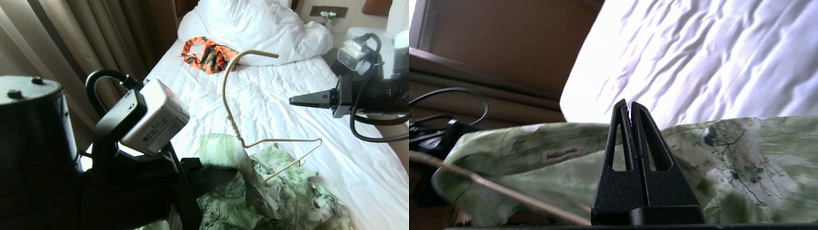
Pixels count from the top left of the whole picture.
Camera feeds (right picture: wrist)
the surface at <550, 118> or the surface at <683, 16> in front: The surface at <683, 16>.
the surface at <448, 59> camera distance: 1.197 m.
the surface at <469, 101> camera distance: 1.263 m.
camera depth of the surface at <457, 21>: 1.137 m.
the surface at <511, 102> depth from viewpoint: 1.418 m.
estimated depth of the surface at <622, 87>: 0.553 m.
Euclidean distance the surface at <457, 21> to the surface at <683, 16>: 1.275 m.
